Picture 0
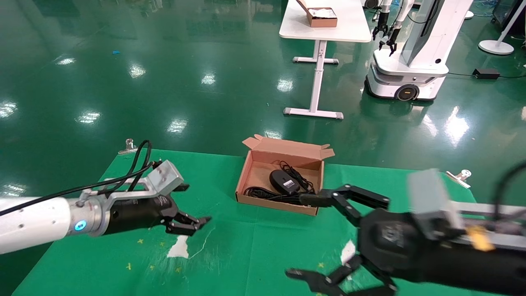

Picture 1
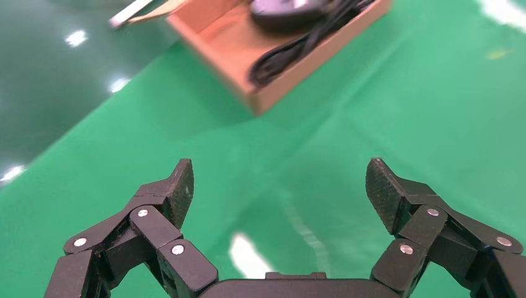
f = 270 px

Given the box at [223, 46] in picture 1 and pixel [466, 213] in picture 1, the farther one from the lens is the box at [223, 46] in picture 1.
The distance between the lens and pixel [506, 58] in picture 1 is 31.5 cm.
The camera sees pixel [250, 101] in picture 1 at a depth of 30.9 cm.
